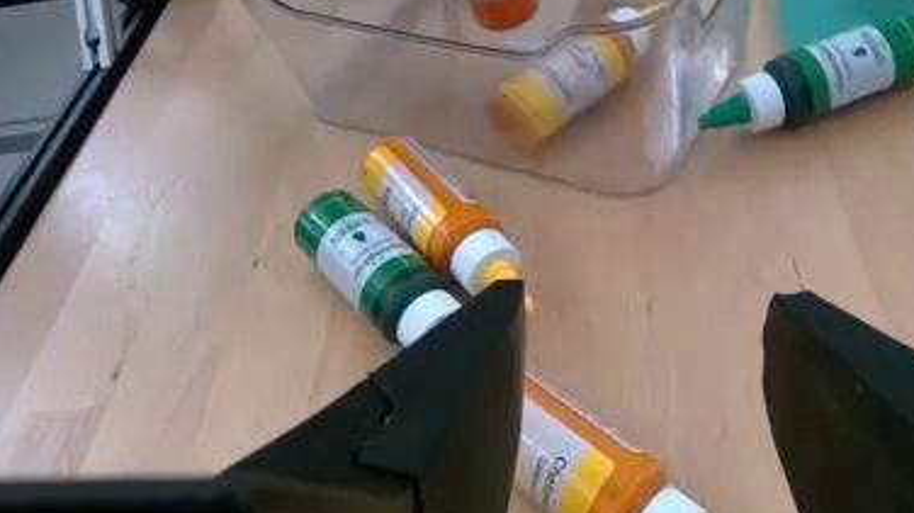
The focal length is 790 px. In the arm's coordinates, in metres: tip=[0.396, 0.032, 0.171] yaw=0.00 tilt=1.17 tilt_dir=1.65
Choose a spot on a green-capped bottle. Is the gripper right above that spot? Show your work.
Green-capped bottle: at (869, 59)
Where the gripper would land: below the image
Offset right in the image ~ 0.104 m
Offset up in the image ~ 0.249 m
Image right, in the arm's axes = (cos(yaw), sin(yaw)) = (cos(0.00), sin(0.00)) = (1.000, 0.000)
Image up, in the arm's axes = (-sin(yaw), cos(yaw)) = (0.000, 1.000)
Move = offset right * image right + offset up * image up = 0.104 * (1.000, 0.000) + 0.249 * (0.000, 1.000) = (0.104, 0.249) m
New position = tip + move = (0.396, 0.032) + (0.104, 0.249) = (0.500, 0.281) m
Length of the move = sqrt(0.104**2 + 0.249**2) = 0.270 m
Lined up (within 0.02 m)? 0.270 >= 0.02, so no
